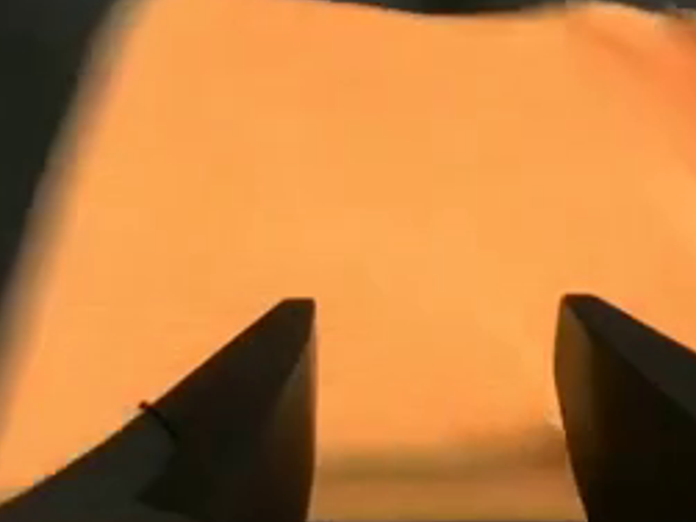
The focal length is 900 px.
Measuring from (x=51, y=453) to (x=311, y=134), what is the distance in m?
0.101

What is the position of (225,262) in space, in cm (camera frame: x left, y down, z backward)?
(2.9, 0.0, -21.2)

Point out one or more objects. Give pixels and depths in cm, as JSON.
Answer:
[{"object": "orange towel", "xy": [514, 204], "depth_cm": 22.0}]

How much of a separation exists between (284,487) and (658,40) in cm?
21.5

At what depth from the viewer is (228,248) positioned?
21.5 centimetres

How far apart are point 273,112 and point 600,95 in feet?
0.294

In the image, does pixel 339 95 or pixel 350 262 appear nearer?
pixel 350 262

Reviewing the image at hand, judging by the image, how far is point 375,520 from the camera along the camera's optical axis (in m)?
0.182

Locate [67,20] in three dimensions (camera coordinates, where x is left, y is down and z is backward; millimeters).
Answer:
(88, -76, -278)

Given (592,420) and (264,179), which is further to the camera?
(264,179)

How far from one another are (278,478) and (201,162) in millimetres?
160

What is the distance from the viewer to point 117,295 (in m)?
0.209

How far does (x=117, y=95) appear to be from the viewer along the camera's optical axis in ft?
0.806

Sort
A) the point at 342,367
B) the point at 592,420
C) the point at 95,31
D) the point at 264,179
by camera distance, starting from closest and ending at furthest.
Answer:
the point at 592,420, the point at 342,367, the point at 264,179, the point at 95,31

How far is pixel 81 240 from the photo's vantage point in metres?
0.218

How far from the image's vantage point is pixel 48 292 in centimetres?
21.0

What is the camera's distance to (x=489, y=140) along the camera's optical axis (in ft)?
0.765

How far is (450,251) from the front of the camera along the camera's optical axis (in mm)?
211
